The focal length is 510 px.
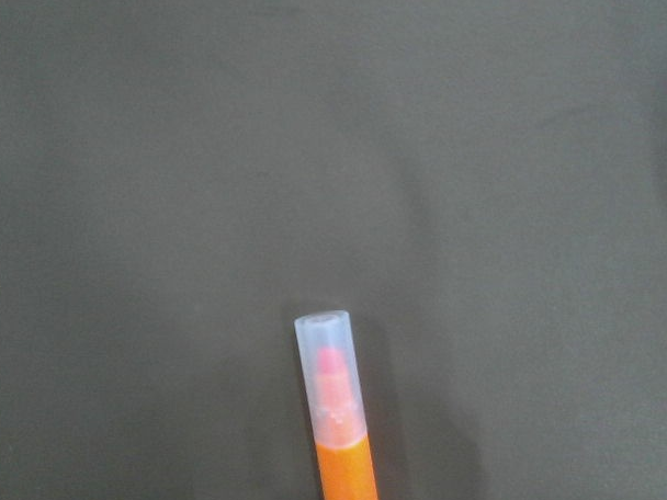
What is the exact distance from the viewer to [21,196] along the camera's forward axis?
14.7 cm

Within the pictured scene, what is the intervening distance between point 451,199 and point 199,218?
0.074 m

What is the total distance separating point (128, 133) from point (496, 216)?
0.357 ft

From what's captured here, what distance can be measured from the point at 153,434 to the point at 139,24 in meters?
0.119

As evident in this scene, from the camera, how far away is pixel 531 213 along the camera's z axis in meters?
0.150

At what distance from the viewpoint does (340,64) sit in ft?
0.478

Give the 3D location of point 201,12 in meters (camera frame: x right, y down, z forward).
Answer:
(-0.037, -0.067, 0.144)

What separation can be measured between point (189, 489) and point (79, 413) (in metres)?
0.040

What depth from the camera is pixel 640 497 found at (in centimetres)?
15.7

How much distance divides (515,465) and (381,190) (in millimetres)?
94

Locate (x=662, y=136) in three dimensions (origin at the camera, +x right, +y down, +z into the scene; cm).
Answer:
(9.6, -3.3, 14.9)

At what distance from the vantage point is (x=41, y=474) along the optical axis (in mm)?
153

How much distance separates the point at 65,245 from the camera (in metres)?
0.148

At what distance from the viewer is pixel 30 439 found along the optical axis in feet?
0.500

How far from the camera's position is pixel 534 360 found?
0.153 meters

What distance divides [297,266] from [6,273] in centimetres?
8.5

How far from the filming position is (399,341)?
15.2 centimetres

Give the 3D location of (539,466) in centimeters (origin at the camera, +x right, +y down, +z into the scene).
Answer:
(6.3, 6.7, 15.5)
